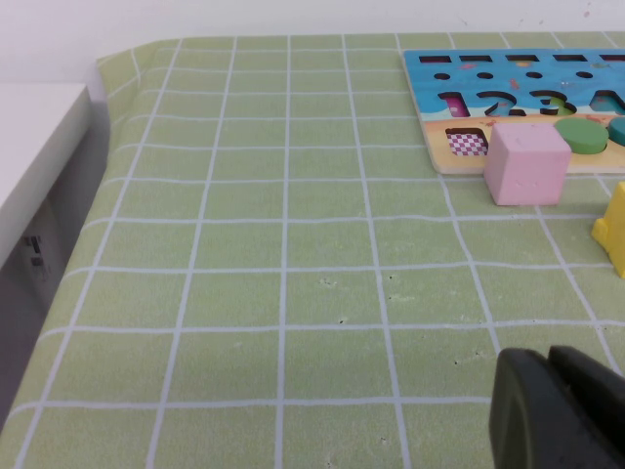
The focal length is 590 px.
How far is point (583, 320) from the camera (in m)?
0.281
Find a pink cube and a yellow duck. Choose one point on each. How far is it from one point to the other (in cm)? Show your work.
Pink cube: pixel (528, 156), depth ~ 32.9 cm
Yellow duck: pixel (608, 230), depth ~ 31.5 cm
Gap across the image ~ 5.5 cm
Depth gap = 32.9 - 31.5 = 1.4 cm
Total distance = sqrt(gap across the image**2 + depth gap**2) = sqrt(5.5**2 + 1.4**2) = 5.7 cm
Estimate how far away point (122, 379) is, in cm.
25.1
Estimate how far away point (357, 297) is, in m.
0.291
